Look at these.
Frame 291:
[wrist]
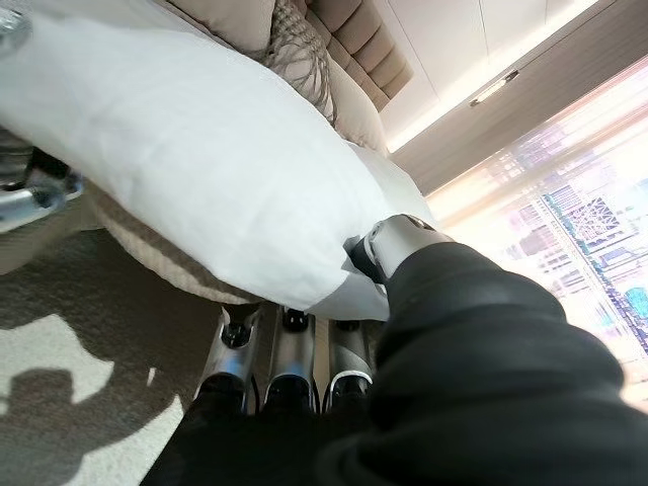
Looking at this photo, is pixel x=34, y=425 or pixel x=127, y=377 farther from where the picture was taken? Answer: pixel x=127, y=377
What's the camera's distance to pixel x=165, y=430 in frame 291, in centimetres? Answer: 25.1
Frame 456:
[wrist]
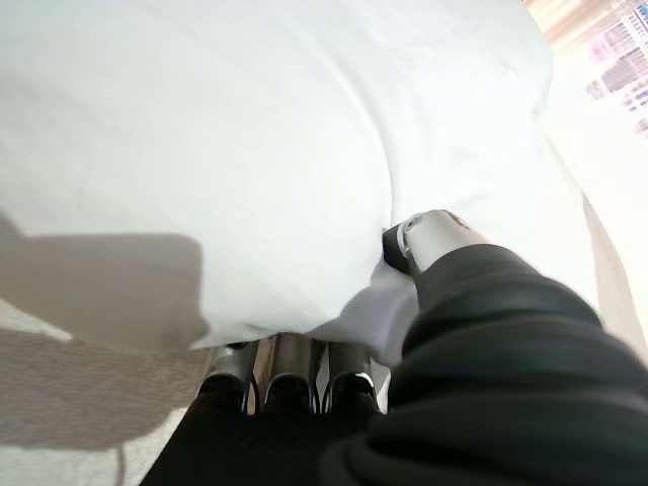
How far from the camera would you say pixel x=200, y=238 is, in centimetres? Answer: 10.5
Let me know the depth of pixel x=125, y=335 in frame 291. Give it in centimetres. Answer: 25.8
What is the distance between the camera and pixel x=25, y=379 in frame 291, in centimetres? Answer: 20.6
